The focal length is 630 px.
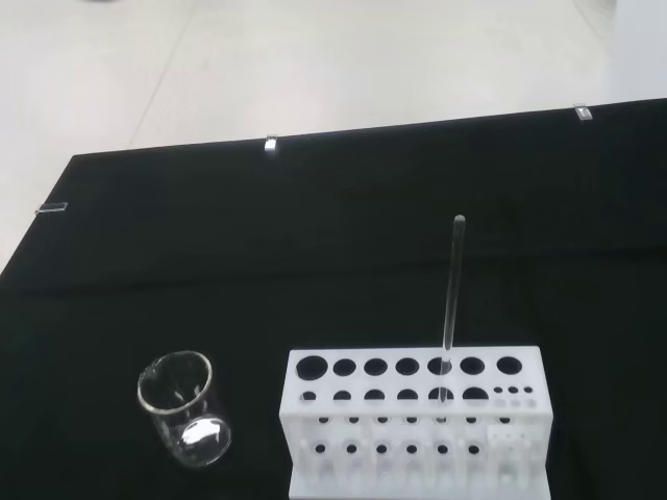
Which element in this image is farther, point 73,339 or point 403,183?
point 403,183

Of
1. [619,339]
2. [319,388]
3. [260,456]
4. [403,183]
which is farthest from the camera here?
[403,183]

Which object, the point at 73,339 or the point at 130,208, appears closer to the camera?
the point at 73,339

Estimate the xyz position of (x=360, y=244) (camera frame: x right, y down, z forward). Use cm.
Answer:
(3.1, -0.9, 83.8)

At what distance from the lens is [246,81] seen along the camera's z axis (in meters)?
2.75

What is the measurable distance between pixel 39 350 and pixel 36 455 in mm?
152

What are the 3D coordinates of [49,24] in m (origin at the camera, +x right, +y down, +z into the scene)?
(-1.580, -1.250, 3.539)

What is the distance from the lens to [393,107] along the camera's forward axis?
243.4 cm

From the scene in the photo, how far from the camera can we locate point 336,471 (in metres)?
0.57

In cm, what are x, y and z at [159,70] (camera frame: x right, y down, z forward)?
(-81.0, -83.1, 294.2)

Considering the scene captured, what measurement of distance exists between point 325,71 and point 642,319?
88.45 inches

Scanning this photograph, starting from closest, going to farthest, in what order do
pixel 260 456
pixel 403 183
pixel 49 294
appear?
pixel 260 456 < pixel 49 294 < pixel 403 183

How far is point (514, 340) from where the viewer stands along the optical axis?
688 millimetres

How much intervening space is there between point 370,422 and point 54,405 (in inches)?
14.50

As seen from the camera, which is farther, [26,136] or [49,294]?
[26,136]

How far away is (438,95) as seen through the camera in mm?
2458

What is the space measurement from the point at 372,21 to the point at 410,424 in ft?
9.20

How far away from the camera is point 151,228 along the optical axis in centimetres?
92.0

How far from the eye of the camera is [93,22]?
3.49 m

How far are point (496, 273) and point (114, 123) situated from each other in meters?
2.21

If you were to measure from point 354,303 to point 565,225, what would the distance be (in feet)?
0.96

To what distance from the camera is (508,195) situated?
877 millimetres

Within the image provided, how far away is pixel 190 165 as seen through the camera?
1.04 m
